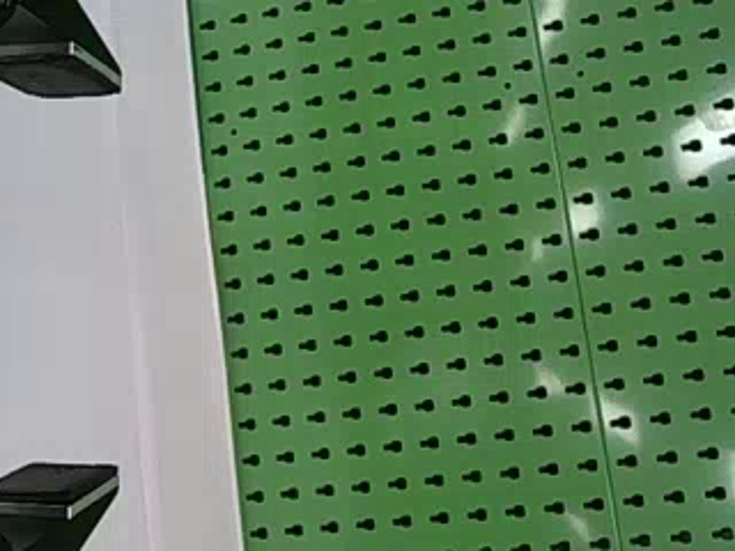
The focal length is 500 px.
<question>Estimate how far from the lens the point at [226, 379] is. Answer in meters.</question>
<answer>about 0.687 meters</answer>
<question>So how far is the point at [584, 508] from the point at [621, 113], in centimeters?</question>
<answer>about 52.1 centimeters</answer>
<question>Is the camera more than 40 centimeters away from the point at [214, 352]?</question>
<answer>yes</answer>
